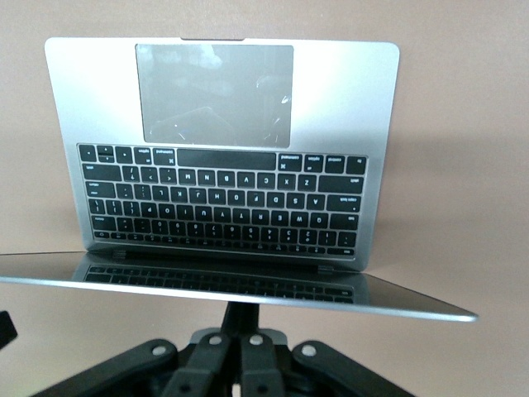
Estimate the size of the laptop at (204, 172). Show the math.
Physical span ~ 30.1 cm
Edges: (69, 169), (381, 176)
Apparent span = sqrt((381 - 69)**2 + (176 - 169)**2) = 312 px
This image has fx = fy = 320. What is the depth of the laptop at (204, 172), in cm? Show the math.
Depth = focal length * physical span / apparent span = 320 * 30.1 / 312 = 30.9 cm
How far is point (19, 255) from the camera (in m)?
0.320
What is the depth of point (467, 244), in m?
0.309
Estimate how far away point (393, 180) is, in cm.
29.5
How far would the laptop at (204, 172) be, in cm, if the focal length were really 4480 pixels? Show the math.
Depth = focal length * physical span / apparent span = 4480 * 30.1 / 312 = 432.2 cm
